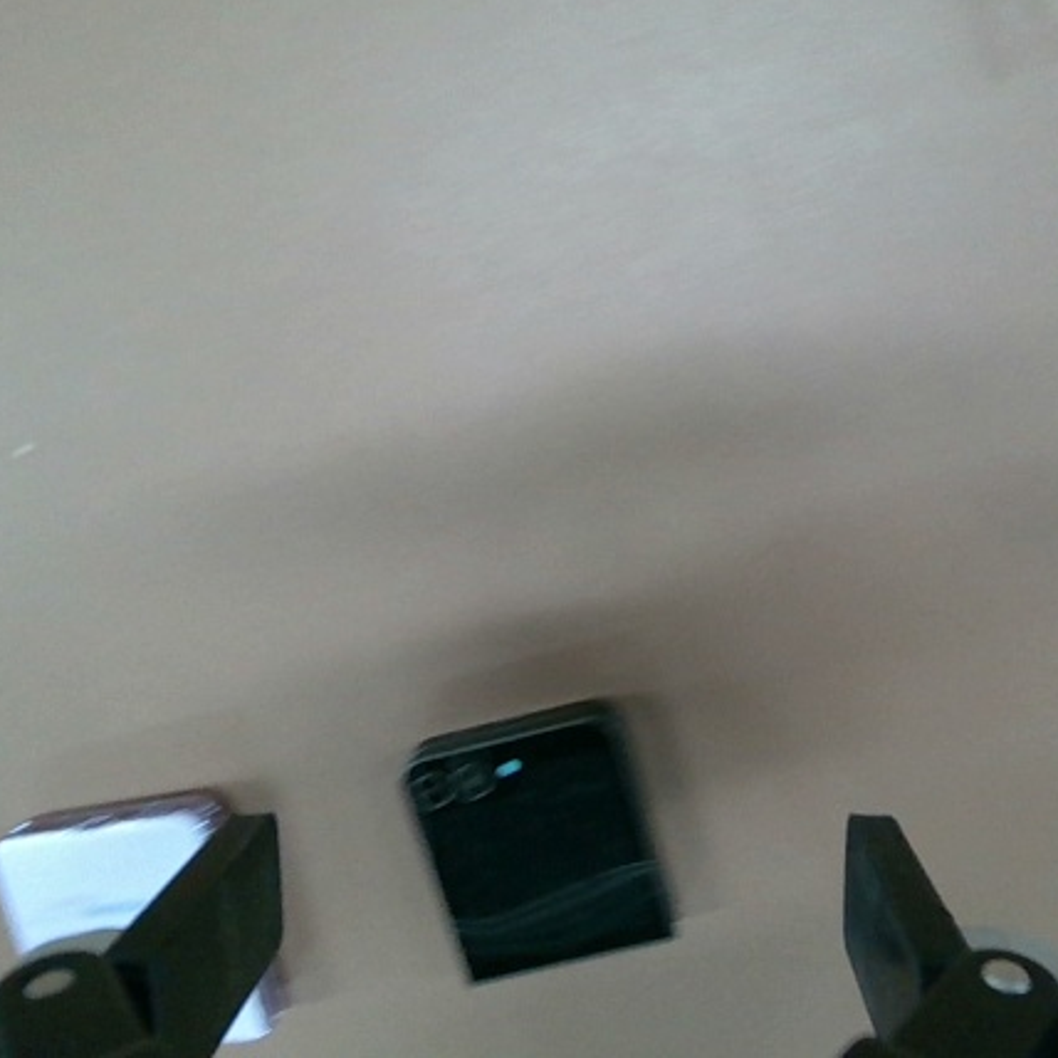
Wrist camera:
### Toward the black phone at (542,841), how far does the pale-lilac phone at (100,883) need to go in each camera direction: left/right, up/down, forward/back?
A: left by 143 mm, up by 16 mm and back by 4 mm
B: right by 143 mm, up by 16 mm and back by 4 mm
B

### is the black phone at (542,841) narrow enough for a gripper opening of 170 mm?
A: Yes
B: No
A

